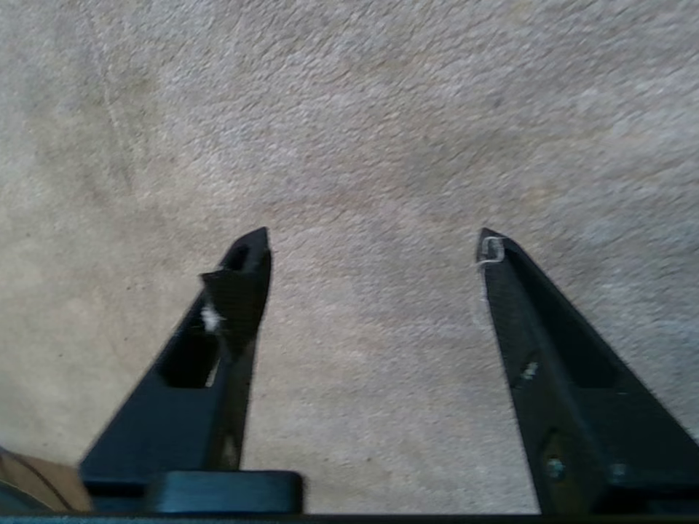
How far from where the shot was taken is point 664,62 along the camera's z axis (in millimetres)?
214

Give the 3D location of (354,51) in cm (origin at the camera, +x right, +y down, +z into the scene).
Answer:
(0.3, -11.9, 26.7)

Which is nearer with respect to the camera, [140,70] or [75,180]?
[140,70]

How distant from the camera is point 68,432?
0.658m

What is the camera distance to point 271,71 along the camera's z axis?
0.293 meters

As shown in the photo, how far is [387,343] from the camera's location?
0.345 m

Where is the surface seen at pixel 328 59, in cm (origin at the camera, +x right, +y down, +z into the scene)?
(-1.2, -11.8, 27.4)

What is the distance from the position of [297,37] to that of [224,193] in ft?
0.412

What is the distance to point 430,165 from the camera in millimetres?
276

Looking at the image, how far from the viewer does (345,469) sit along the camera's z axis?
42.7 centimetres

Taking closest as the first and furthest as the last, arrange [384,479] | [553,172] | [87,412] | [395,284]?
[553,172], [395,284], [384,479], [87,412]

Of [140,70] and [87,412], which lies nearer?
[140,70]

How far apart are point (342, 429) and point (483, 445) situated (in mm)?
121

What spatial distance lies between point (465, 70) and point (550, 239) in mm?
103

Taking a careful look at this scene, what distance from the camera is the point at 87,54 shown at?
1.140 feet

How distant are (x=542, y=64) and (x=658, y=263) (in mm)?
119

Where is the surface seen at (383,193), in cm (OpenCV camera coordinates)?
(2.1, -4.2, 29.7)

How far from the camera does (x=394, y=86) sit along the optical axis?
0.266 meters

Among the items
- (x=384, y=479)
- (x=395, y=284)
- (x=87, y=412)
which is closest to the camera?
(x=395, y=284)

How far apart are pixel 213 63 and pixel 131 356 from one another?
338 mm

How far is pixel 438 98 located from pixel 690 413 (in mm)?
230

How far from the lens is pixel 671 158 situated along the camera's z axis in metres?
0.227

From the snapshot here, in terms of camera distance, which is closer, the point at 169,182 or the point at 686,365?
the point at 686,365
